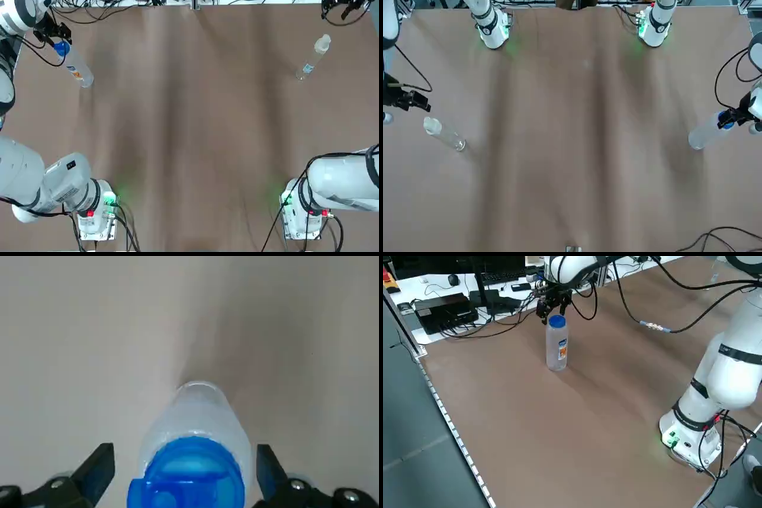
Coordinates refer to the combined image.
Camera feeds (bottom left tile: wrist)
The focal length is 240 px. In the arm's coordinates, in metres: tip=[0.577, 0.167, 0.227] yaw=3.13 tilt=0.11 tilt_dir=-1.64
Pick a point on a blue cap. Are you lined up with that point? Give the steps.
Blue cap: at (186, 479)
Spot straight below the gripper: (186, 447)
Gap right in the image ≈ 0.002 m
Gap up in the image ≈ -0.009 m
Image right, in the arm's axes = (cos(yaw), sin(yaw)) = (cos(3.13), sin(3.13)) = (-1.000, 0.012)
Image up, in the arm's axes = (-sin(yaw), cos(yaw)) = (-0.012, -1.000)
Move = gap right * image right + gap up * image up = 0.002 * (-1.000, 0.012) + (-0.009) * (-0.012, -1.000) = (-0.002, 0.009) m
Target = tip + move = (0.577, 0.167) + (-0.002, 0.009) = (0.575, 0.176) m
Distance to move = sqrt((-0.002)^2 + 0.009^2) = 0.009 m
Lined up (within 0.02 m)? 0.009 < 0.02, so yes
